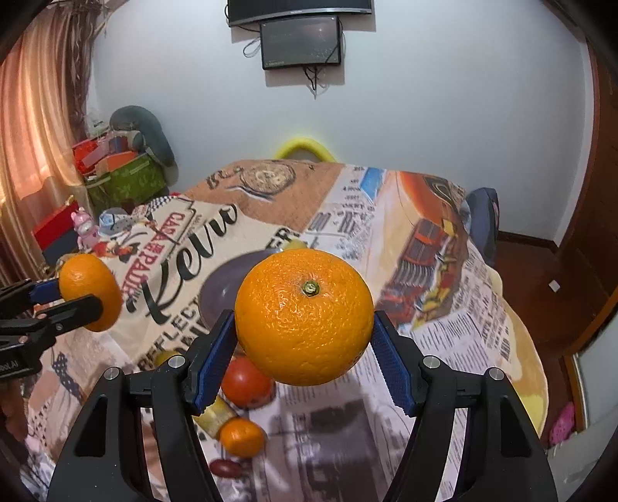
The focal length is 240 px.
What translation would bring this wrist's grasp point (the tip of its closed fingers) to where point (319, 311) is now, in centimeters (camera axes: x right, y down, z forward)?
(0.5, -1.6, -4.2)

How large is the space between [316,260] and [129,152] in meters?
1.625

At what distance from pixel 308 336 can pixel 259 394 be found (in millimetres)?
140

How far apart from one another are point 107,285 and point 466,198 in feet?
5.071

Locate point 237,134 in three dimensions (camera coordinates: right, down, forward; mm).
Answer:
(-374, -709, 1230)

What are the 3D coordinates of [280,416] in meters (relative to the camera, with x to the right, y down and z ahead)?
(-0.020, 0.151, 0.187)

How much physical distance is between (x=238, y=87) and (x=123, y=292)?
1240mm

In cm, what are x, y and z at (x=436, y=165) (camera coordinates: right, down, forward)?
(75.8, -51.1, 112.1)

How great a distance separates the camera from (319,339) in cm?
8.3

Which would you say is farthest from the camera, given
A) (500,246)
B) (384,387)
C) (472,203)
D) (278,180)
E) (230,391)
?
(500,246)

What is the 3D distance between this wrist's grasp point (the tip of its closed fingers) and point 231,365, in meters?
0.110

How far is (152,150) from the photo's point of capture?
1.216 metres

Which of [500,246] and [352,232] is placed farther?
[500,246]

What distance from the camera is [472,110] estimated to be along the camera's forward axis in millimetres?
857

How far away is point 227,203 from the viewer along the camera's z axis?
1.526ft

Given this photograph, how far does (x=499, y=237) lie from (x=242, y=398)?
185.2cm

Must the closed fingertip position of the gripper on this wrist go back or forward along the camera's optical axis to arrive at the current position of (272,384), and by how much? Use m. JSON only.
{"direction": "forward", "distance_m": 0.066}

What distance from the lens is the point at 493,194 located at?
38.11 inches

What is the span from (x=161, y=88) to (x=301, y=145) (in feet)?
3.385

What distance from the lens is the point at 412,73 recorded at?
0.843 metres

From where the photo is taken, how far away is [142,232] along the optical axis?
39.8 cm

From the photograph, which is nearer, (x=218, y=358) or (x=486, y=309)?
(x=218, y=358)

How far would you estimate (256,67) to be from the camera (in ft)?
3.167

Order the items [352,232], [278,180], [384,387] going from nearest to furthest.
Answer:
[384,387], [352,232], [278,180]

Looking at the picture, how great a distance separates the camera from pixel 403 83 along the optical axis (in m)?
0.894

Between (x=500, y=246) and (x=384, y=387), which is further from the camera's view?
(x=500, y=246)

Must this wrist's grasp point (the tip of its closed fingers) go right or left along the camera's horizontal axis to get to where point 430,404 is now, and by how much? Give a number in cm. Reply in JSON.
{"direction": "right", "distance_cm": 3.6}
